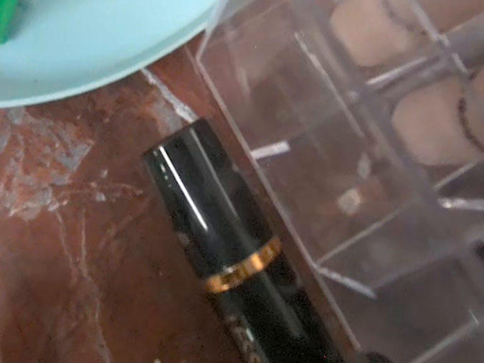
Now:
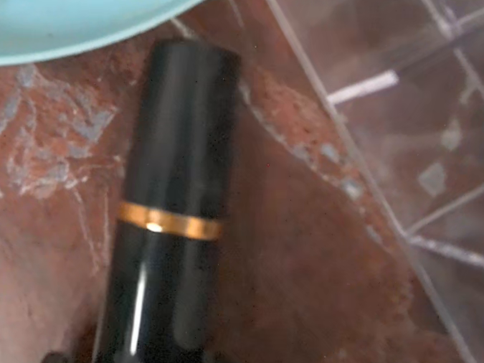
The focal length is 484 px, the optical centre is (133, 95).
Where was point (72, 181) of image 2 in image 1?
[54, 205]
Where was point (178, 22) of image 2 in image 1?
[145, 71]
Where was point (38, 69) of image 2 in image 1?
[26, 109]
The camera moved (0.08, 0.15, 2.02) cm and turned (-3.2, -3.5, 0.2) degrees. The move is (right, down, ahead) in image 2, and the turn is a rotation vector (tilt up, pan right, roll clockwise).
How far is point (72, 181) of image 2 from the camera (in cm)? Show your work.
Same point in image 1: (54, 205)
Lens distortion: small, but non-square pixels can throw off triangulation
Depth ≈ 10.5 cm
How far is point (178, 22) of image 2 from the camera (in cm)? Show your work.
Same point in image 1: (145, 71)
Lens distortion: small, but non-square pixels can throw off triangulation
Depth ≈ 10.6 cm
